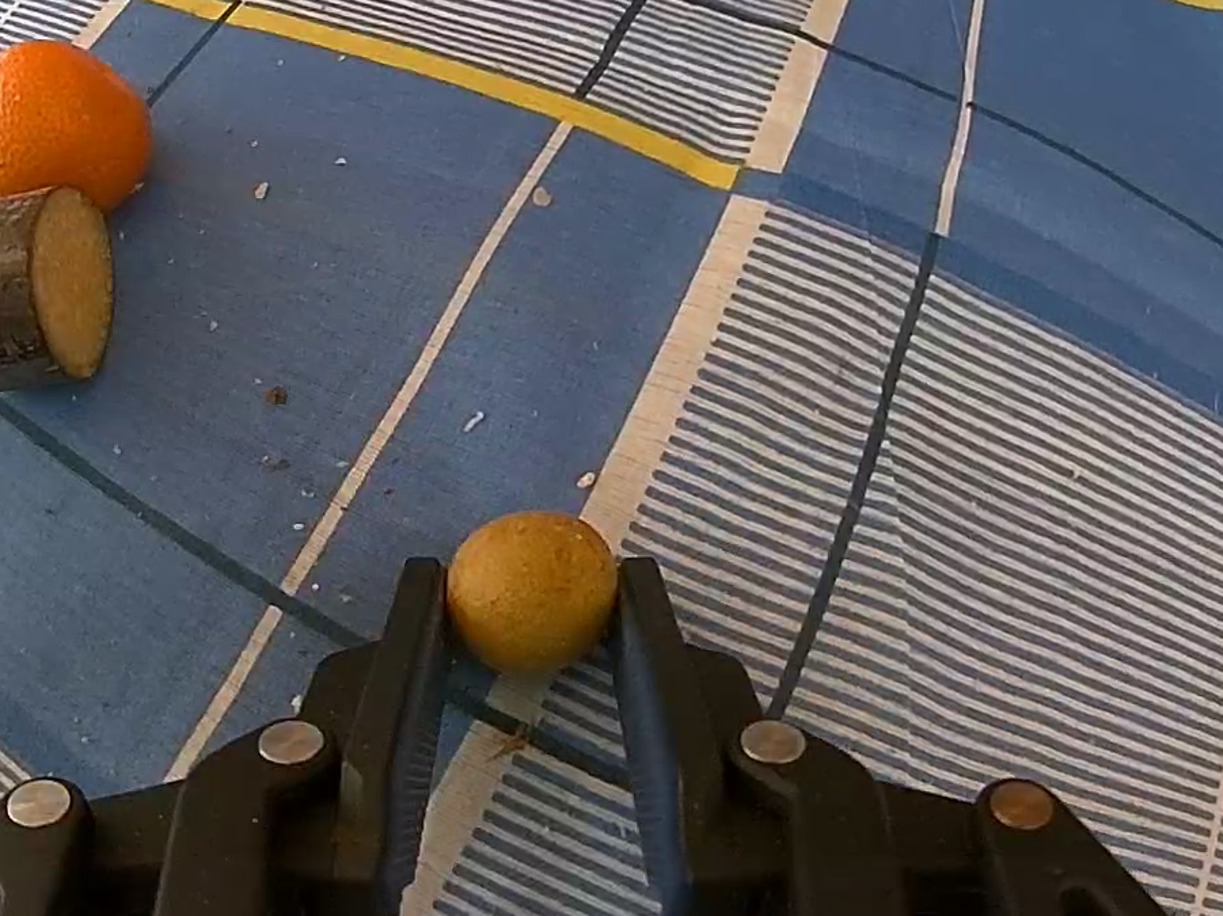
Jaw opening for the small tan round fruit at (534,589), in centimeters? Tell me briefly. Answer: Measured across, the small tan round fruit at (534,589) comes to 2.3 centimeters.
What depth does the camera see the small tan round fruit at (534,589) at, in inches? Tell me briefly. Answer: The z-distance from the camera to the small tan round fruit at (534,589) is 4.2 inches.
